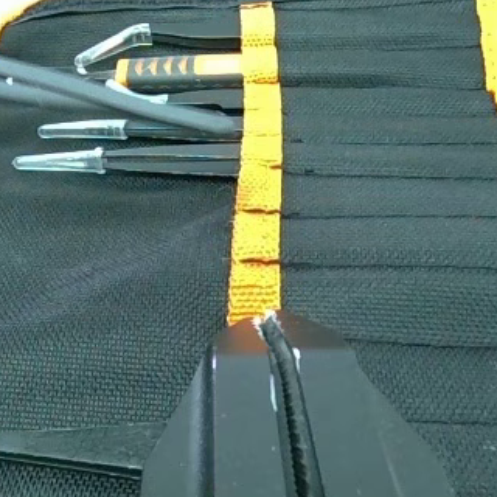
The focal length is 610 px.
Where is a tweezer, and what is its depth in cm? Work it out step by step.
Pixel: (218, 33)
Endpoints: (79, 54), (240, 27)
Apparent size = sqrt((240 - 79)^2 + (54 - 27)^2) = 163 px
Actual size ≈ 4.9 cm
Depth = focal length * actual size / apparent size = 610 * 4.9 / 163 = 18.3 cm
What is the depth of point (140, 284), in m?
0.124
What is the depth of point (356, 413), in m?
0.069
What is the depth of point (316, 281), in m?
0.118
